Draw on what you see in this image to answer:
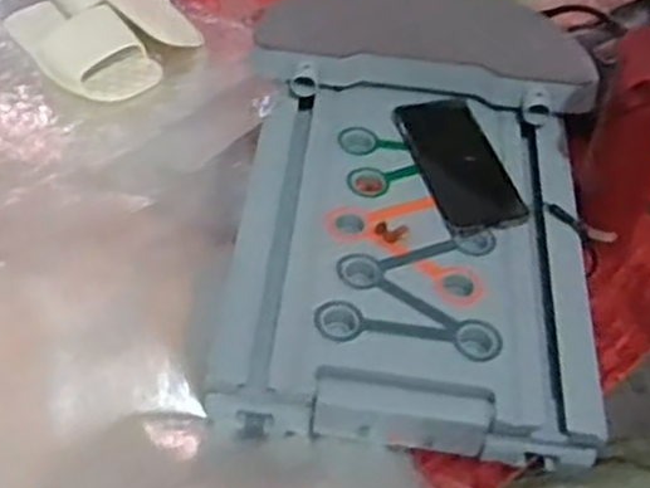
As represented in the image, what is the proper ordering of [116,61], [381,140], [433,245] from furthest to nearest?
[116,61]
[381,140]
[433,245]

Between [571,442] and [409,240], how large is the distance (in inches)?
8.49

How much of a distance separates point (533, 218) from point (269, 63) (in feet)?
0.982

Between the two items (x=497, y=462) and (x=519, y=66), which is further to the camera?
(x=519, y=66)

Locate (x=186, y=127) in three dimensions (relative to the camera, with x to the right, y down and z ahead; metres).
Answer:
(-0.139, -0.117, 0.894)

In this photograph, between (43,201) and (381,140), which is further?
(381,140)

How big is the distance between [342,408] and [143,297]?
0.621 feet

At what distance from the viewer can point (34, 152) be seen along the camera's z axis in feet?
2.895

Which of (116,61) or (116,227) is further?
(116,61)

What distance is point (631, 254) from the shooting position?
908 millimetres

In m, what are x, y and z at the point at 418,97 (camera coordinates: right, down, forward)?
(0.097, -0.153, 0.945)

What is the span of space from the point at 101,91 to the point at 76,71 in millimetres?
44

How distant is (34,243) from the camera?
71.8 centimetres

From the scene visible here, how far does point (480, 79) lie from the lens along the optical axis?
3.088ft

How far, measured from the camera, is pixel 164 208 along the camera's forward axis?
2.633 ft

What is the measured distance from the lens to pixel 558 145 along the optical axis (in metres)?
0.926

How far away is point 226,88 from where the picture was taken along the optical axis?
0.980 metres

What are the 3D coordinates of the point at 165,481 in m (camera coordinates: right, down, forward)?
(-0.124, 0.182, 0.701)

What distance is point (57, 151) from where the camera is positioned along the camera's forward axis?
876 millimetres

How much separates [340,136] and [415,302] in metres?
0.213

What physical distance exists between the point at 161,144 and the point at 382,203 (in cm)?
22.0

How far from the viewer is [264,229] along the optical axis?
813mm

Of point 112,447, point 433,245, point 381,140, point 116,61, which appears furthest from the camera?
point 116,61
